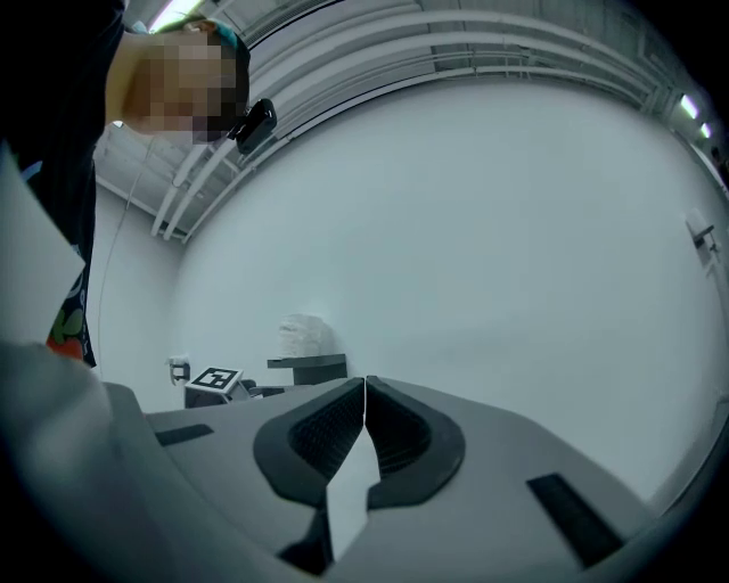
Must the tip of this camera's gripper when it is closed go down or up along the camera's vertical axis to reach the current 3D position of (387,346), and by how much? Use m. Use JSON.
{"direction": "down", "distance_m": 0.064}

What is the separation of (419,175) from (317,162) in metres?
0.590

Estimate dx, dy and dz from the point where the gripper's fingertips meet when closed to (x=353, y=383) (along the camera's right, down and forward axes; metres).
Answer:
(0.000, 0.004, -0.007)

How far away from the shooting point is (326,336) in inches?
16.56

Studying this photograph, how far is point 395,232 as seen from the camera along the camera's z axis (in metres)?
0.434

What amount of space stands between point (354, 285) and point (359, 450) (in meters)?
0.396

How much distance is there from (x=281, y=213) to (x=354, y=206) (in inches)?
15.78

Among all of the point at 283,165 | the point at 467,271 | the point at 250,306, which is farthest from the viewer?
the point at 283,165

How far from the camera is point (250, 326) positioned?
557 millimetres

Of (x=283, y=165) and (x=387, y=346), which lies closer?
(x=387, y=346)

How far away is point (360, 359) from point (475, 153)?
28.10 inches

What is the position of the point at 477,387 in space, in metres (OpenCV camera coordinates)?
(0.211, 0.181, 0.266)

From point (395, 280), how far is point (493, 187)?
38.3cm

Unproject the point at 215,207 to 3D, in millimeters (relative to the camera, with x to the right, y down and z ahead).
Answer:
(-1581, -888, 1377)

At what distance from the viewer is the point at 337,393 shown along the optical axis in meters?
0.086

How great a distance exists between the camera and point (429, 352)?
320mm

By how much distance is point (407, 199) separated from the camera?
0.453 metres

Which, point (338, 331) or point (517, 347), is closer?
point (517, 347)

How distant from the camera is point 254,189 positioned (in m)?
1.013

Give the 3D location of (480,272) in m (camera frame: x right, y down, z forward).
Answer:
(0.243, -0.040, 0.325)

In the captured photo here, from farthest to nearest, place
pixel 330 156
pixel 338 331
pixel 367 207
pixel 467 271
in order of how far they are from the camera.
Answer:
pixel 330 156 → pixel 367 207 → pixel 338 331 → pixel 467 271

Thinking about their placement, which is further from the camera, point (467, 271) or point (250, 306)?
point (250, 306)

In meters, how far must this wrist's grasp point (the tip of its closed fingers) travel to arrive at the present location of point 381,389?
0.024

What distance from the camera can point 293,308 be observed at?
1.616 feet

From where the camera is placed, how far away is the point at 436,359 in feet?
1.020

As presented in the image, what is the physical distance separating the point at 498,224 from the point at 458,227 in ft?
0.324

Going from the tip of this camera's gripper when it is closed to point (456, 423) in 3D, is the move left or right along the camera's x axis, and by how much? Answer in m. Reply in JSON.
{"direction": "right", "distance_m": 0.042}
